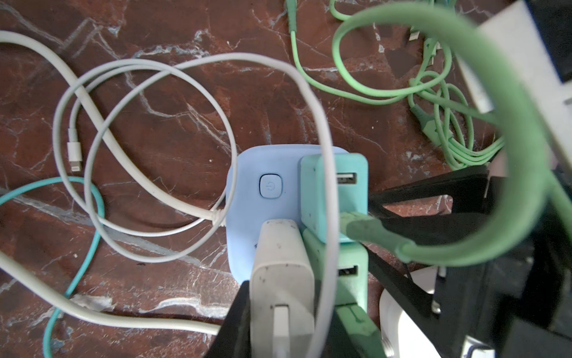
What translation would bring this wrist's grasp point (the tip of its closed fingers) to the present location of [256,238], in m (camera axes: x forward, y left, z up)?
(0.041, 0.018, 0.013)

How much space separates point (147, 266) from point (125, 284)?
0.02 metres

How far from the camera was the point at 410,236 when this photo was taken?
9.9 centimetres

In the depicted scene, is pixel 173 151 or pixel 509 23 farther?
pixel 173 151

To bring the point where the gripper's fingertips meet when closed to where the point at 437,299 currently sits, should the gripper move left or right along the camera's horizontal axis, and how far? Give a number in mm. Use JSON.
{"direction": "right", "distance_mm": 75}

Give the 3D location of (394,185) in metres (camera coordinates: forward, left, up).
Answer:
(0.184, -0.100, -0.006)

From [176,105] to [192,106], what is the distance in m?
0.01

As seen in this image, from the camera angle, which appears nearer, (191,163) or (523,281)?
(523,281)

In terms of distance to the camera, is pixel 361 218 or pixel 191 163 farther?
pixel 191 163

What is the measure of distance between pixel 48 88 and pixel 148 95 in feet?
0.21

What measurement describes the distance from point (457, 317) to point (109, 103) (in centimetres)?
23.7

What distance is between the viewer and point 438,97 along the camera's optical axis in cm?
17.0

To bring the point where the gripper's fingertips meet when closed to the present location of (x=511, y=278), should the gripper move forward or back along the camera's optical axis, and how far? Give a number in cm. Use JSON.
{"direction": "back", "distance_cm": 2.0}

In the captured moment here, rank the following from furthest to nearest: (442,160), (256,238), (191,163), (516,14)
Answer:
(442,160)
(191,163)
(256,238)
(516,14)

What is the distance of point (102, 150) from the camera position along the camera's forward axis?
0.479 feet

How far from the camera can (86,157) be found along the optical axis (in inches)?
5.71

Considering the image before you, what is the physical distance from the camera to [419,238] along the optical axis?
94 millimetres

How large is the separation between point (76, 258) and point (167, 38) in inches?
6.53

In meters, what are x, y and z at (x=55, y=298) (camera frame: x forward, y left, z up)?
(0.138, 0.158, -0.077)

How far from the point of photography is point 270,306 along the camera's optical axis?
79mm

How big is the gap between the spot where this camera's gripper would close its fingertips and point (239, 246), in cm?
5.1

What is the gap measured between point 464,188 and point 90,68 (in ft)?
0.85

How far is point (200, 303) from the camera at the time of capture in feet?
0.54

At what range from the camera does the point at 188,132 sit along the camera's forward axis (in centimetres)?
15.4

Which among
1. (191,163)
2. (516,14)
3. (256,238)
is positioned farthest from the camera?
(191,163)

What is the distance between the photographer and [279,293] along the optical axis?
79 mm

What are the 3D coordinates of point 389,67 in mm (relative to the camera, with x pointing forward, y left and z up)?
(175, -91, 90)
